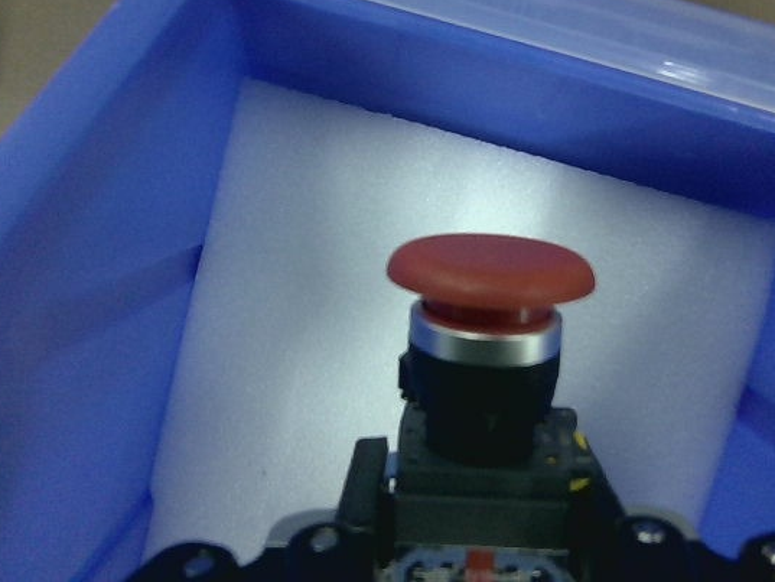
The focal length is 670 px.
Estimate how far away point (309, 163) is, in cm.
20.7
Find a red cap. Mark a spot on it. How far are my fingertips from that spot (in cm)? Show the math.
Where the fingertips would meet: at (469, 477), depth ≈ 16.0 cm
Red cap: at (476, 279), depth ≈ 12.6 cm
Forward = object depth − fingertip depth = 12.6 − 16.0 = -3.4 cm
Right of the fingertips ≈ -0.1 cm
Down from the fingertips ≈ -4.9 cm
Straight-line distance = √(forward² + right² + down²) = √((-3.4)² + (-0.1)² + (-4.9)²) = 6.0 cm
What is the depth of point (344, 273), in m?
0.211
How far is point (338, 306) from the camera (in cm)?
21.2
